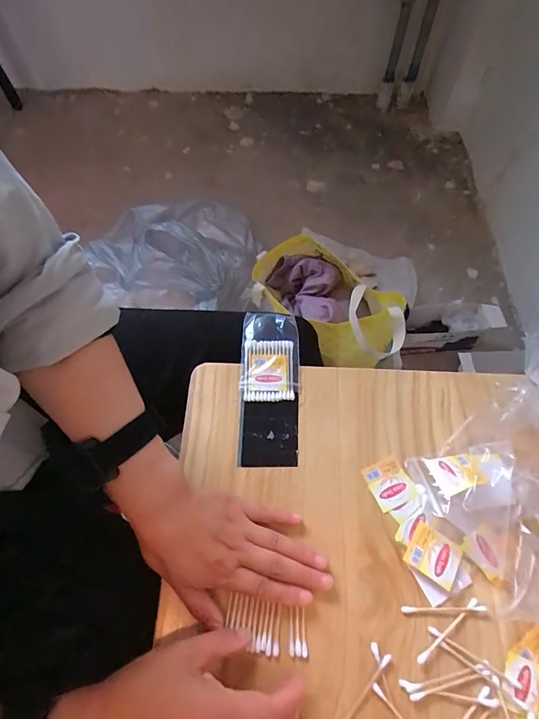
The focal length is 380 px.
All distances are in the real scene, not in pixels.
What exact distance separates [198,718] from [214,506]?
0.135 metres

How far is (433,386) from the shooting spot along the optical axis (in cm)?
42.0

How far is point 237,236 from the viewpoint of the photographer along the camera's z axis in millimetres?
1043

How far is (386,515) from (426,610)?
0.257 feet

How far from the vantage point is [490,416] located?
37.7 centimetres

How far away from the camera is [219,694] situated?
0.860ft

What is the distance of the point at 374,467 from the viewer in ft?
1.242

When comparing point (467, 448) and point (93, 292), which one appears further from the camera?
point (467, 448)

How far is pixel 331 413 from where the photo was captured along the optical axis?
0.404 m

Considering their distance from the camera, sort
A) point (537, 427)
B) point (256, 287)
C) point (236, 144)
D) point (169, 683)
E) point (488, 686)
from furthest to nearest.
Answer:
point (236, 144) > point (256, 287) > point (537, 427) > point (488, 686) > point (169, 683)

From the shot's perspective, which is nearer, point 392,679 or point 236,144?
point 392,679

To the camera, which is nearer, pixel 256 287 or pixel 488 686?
pixel 488 686

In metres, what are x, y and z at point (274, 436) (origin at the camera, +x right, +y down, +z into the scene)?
(0.005, 0.079, 0.393)

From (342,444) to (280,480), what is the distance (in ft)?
0.234

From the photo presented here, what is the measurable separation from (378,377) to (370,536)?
0.161 meters

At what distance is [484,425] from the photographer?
0.378 metres

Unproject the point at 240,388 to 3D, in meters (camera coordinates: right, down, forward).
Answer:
(-0.032, 0.032, 0.417)

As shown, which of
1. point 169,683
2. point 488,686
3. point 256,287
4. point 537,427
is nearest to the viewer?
point 169,683

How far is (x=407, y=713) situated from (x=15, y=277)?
42.3cm

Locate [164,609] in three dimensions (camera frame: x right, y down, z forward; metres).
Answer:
(-0.095, 0.226, 0.347)

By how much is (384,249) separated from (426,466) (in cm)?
127.9

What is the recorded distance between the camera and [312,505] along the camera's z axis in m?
0.364

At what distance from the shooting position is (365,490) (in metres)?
0.371
